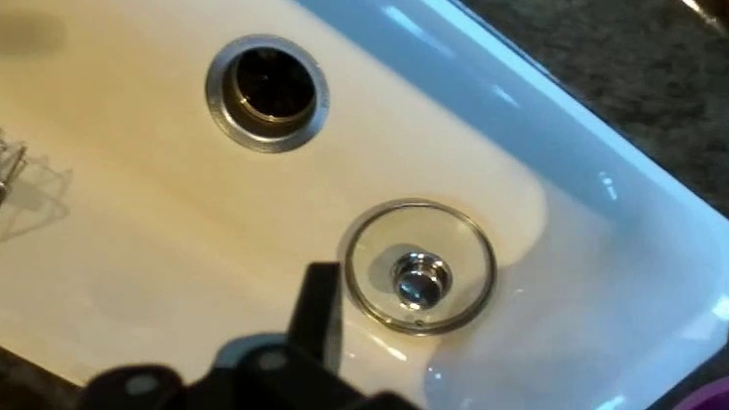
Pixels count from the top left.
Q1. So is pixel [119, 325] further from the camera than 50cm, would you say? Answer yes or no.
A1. yes

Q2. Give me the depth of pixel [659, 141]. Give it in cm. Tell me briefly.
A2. It's 42.4cm away.

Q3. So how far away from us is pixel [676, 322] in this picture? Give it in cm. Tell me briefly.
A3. About 54.8cm.

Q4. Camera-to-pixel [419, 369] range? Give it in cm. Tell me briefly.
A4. The depth is 79.4cm.

